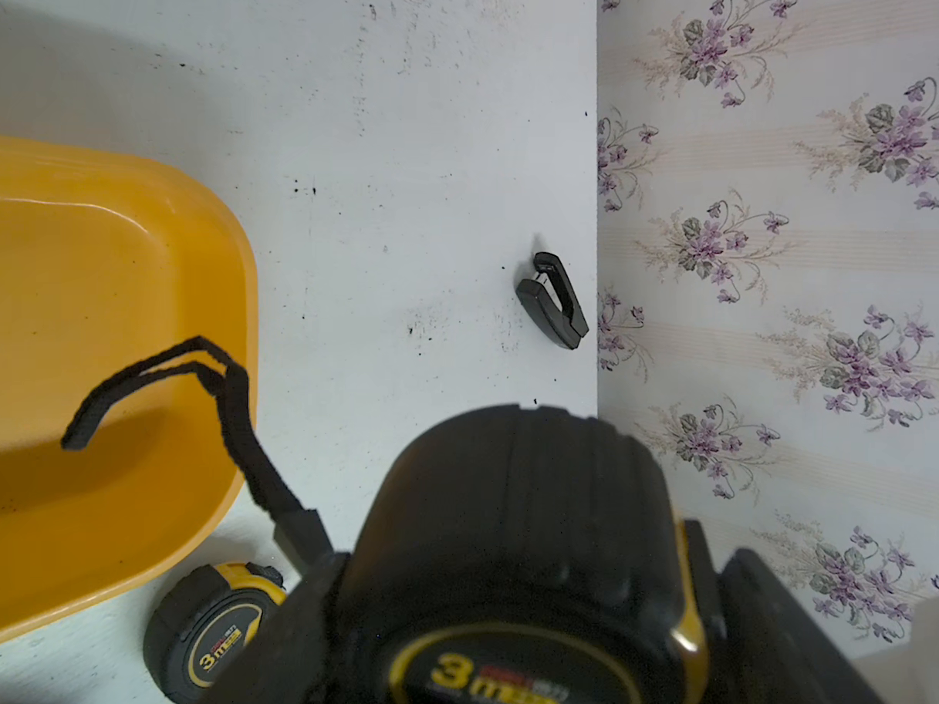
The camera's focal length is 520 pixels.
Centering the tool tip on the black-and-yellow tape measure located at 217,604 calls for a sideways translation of 17.1cm left.
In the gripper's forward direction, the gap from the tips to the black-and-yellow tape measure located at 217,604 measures 10.8cm.
